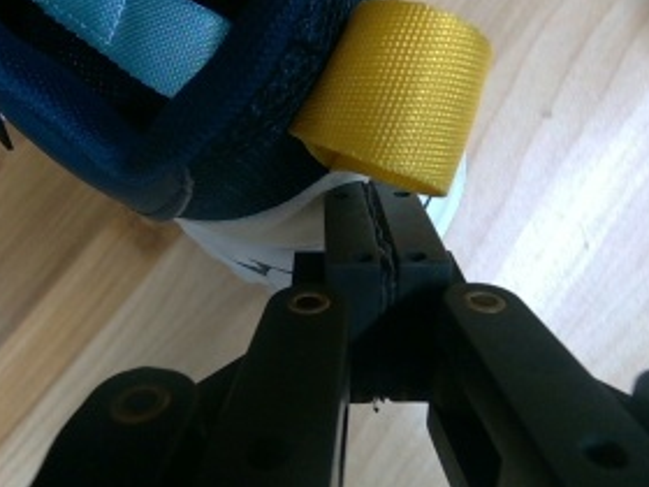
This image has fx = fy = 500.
Input: Tell me the distance between the camera and the point at (212,325).
Options: 7.1 in | 3.5 in
Output: 7.1 in
Input: Tell me the distance between the camera and the point at (100,156).
Options: 4.0 in | 2.7 in
Output: 4.0 in
Input: Tell me the distance between the camera and the point at (490,207).
Options: 64.9 in | 14.7 in | 30.9 in | 7.0 in
Output: 7.0 in
Input: Tell me the distance between the camera and the point at (98,228).
Options: 12.1 in | 4.1 in | 7.1 in | 2.4 in
Output: 7.1 in
Input: Tell me the distance between the camera and the point at (615,242).
Options: 7.0 in | 11.5 in | 31.0 in | 18.9 in
Output: 7.0 in
Input: Tell me the distance between the camera and the point at (504,93).
Options: 11.9 in | 7.0 in | 20.3 in | 4.1 in
Output: 7.0 in
Input: Depth to the point at (191,344), please.
Options: 7.1 in | 12.9 in | 3.9 in
Output: 7.1 in
